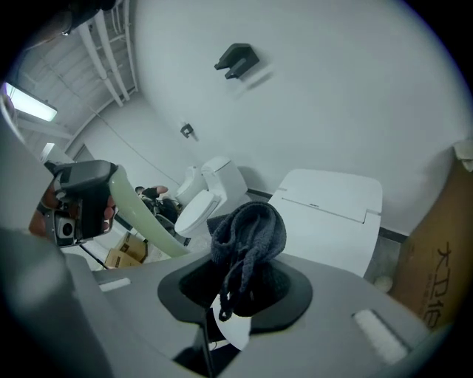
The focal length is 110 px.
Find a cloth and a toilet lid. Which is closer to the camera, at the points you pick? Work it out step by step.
Cloth: at (248, 236), depth ≈ 8.4 cm
Toilet lid: at (202, 205), depth ≈ 86.7 cm
Depths: 8.4 < 86.7
Closer: cloth
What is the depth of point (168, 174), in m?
2.189
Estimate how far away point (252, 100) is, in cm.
49.8
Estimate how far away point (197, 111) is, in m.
0.894
